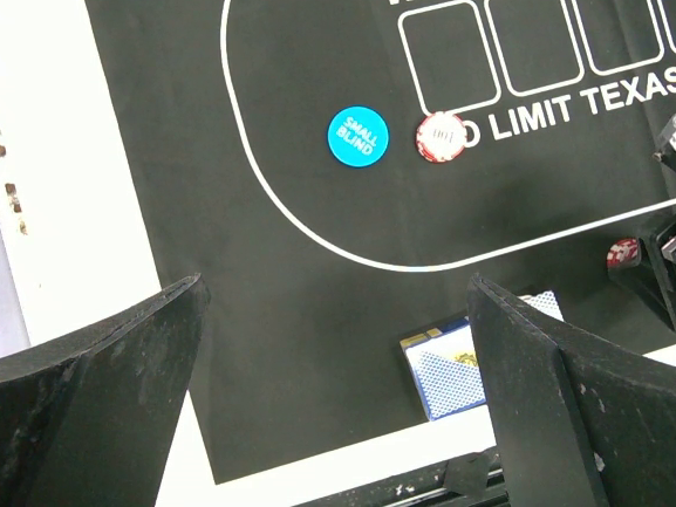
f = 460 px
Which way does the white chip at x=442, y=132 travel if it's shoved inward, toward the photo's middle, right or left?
left

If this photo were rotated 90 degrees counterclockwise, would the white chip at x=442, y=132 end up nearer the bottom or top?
top

